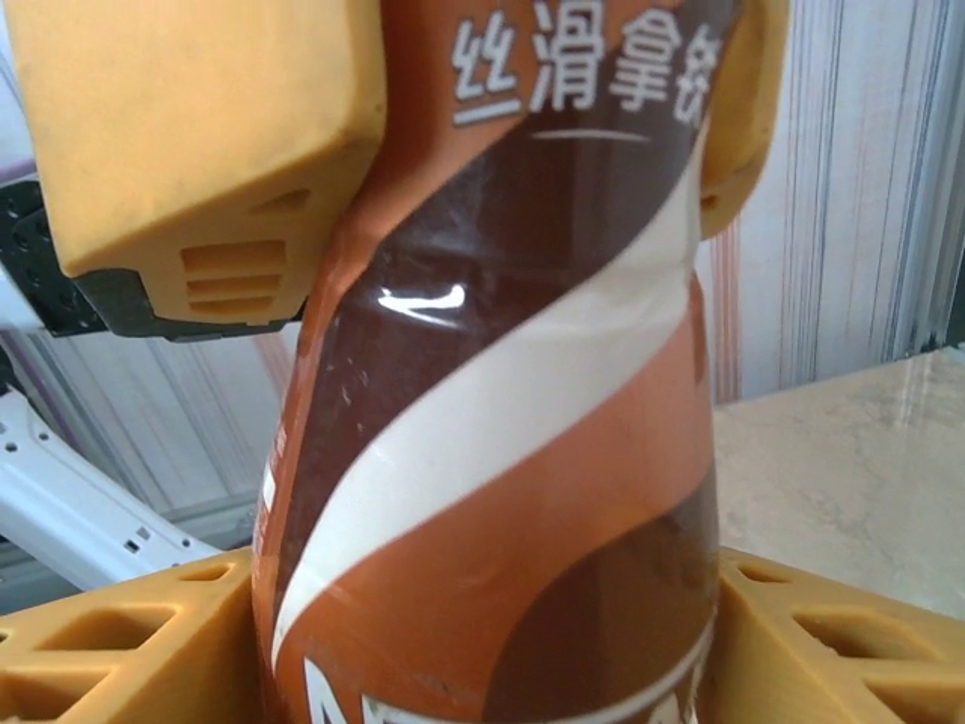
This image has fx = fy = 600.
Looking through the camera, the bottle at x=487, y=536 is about 5.0 centimetres away.
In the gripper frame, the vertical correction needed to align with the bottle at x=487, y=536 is 3.7 centimetres up.
